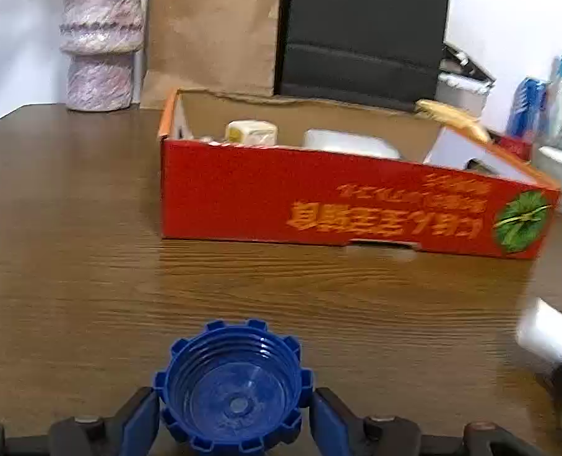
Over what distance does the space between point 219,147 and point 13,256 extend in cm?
15.3

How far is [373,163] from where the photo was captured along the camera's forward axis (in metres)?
0.306

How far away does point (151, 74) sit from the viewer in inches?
27.77

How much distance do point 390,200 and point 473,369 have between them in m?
0.135

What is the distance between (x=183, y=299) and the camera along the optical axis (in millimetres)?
251

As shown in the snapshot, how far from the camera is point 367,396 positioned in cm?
20.3

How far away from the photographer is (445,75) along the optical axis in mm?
711

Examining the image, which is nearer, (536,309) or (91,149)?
(536,309)

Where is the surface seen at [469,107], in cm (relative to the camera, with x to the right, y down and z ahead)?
(33.1, -21.8, 74.6)

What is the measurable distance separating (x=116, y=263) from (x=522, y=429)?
253 millimetres

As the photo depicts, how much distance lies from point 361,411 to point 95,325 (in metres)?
0.139

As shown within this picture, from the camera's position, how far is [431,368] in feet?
0.745

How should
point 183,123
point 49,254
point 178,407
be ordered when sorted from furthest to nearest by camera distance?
point 183,123
point 49,254
point 178,407

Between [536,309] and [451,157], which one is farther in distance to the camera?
[451,157]

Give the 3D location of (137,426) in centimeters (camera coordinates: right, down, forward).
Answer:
(-3.7, 5.1, 10.8)

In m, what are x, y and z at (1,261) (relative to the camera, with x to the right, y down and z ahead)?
(-0.179, 0.017, 0.259)

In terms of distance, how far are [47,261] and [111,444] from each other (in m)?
0.207

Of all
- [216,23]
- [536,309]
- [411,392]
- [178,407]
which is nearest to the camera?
[178,407]

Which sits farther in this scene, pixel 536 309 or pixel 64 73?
pixel 64 73

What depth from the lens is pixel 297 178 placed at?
0.301m

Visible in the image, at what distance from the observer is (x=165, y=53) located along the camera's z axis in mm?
695

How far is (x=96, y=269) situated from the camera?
26.7cm

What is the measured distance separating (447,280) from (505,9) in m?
0.737
